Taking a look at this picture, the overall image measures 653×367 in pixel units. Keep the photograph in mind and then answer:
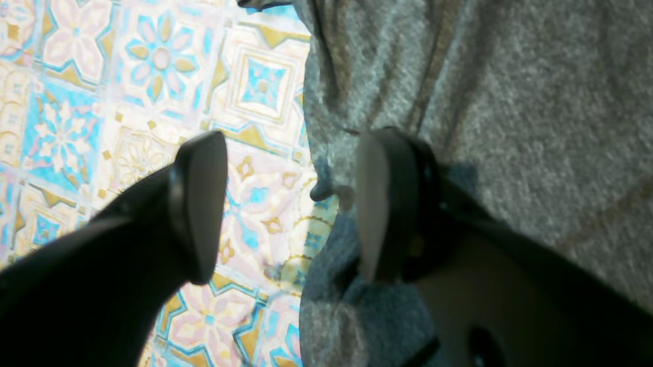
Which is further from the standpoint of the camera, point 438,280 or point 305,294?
point 305,294

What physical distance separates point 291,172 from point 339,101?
0.058m

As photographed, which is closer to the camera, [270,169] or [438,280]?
[438,280]

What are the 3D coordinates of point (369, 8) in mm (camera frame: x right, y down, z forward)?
(27, -112, 230)

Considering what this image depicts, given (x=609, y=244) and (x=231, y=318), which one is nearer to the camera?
(x=609, y=244)

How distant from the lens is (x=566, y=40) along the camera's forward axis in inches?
7.95

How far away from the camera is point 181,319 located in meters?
0.285

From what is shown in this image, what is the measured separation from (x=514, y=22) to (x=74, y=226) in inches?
14.59

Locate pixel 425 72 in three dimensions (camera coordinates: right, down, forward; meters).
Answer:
(0.060, -0.067, 0.222)

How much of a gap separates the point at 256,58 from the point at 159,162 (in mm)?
114

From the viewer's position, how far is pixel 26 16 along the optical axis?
310mm

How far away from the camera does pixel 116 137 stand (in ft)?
0.953

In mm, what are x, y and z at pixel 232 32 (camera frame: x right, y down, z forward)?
(-69, -110, 256)

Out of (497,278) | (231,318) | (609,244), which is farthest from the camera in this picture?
(231,318)

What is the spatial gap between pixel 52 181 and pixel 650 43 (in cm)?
44.1

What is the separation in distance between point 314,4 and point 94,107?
206mm

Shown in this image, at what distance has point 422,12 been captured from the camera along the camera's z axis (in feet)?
0.724

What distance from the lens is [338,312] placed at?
0.242m

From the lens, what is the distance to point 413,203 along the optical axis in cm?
8.1

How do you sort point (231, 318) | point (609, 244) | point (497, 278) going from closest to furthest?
point (497, 278)
point (609, 244)
point (231, 318)

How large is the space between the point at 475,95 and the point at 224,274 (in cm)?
21.2

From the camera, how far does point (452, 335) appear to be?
0.269 feet

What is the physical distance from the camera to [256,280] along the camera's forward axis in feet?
0.869
